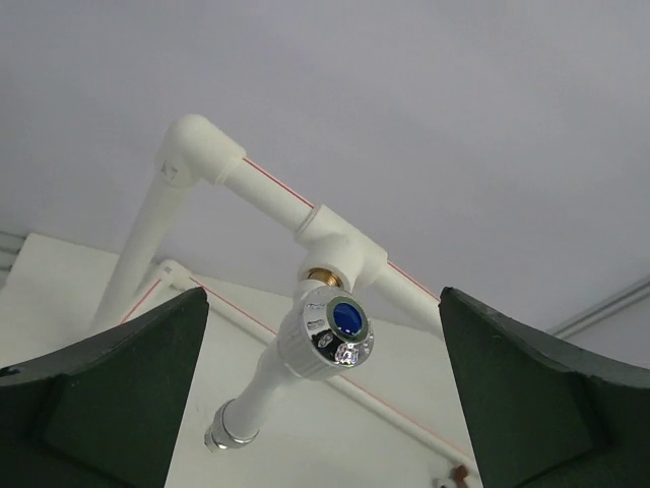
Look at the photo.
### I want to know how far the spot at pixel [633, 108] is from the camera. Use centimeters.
51.8 cm

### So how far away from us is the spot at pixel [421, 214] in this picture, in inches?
24.9 in

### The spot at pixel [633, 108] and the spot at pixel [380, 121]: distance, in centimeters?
33.8 cm

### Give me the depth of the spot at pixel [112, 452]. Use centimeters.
8.4 cm

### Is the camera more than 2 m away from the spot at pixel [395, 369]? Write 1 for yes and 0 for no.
0

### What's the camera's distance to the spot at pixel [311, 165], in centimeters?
53.6 cm

